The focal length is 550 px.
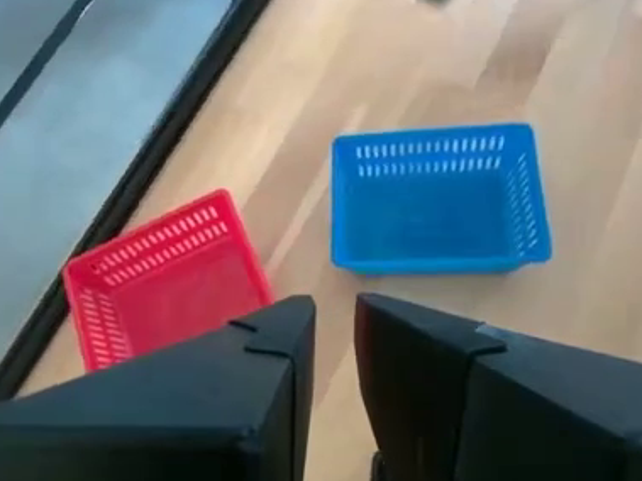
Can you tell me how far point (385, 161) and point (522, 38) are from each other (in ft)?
0.626

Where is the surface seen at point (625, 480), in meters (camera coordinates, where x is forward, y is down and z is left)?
(0.043, 0.018, -0.023)

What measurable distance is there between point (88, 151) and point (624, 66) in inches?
56.03

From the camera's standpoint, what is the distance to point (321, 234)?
0.476 m

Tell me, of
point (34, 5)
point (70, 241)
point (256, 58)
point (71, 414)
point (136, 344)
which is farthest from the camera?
point (34, 5)

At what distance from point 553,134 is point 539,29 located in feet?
0.379

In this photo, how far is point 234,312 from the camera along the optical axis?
45.6cm

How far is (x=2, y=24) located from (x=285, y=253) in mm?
1914

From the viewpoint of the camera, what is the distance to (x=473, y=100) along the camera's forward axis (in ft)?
1.651

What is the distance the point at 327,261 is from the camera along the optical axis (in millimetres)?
465

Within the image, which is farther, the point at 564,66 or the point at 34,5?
the point at 34,5

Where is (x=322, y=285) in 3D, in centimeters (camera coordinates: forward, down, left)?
(45.8, 3.7, 0.0)

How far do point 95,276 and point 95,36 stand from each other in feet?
5.176

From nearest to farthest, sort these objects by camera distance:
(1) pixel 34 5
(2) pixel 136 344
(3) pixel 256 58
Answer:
(2) pixel 136 344 < (3) pixel 256 58 < (1) pixel 34 5

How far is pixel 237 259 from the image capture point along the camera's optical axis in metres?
0.472

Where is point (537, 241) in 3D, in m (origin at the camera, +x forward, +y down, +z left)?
(0.399, 0.000, -0.152)

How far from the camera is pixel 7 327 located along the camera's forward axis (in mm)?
1358

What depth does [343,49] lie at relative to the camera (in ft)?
1.804

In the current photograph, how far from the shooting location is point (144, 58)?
167.1cm

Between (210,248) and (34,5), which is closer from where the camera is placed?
(210,248)

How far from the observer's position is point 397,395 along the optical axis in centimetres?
8.6

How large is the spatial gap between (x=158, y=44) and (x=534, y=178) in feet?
5.077

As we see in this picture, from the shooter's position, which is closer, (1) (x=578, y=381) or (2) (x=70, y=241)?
(1) (x=578, y=381)
